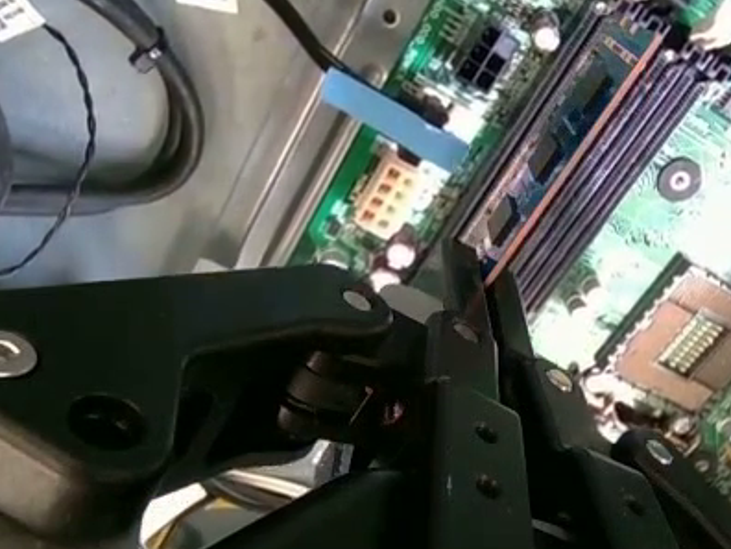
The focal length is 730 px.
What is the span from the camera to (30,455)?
6.4cm

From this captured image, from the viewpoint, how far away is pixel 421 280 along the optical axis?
0.155 metres

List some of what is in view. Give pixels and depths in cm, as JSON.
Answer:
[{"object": "ram", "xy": [587, 97], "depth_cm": 17.5}]

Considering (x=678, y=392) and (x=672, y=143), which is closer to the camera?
(x=672, y=143)

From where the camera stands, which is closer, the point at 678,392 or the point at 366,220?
the point at 366,220

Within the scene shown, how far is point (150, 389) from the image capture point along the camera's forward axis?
2.98 inches

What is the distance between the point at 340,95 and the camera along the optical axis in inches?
6.61

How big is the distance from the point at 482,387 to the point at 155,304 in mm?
47

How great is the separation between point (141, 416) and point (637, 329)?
171 mm

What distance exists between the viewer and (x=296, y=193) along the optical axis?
206 mm

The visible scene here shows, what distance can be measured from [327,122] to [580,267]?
0.081m

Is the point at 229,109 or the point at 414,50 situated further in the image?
the point at 229,109

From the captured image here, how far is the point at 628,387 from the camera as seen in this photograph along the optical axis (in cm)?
22.0

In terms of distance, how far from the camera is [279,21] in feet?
0.624

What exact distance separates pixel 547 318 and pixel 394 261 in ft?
0.175

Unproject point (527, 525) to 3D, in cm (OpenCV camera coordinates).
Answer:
(1.7, 2.7, 7.6)

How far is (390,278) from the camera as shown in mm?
192

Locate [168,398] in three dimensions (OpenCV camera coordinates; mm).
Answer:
(-20, 13, 76)
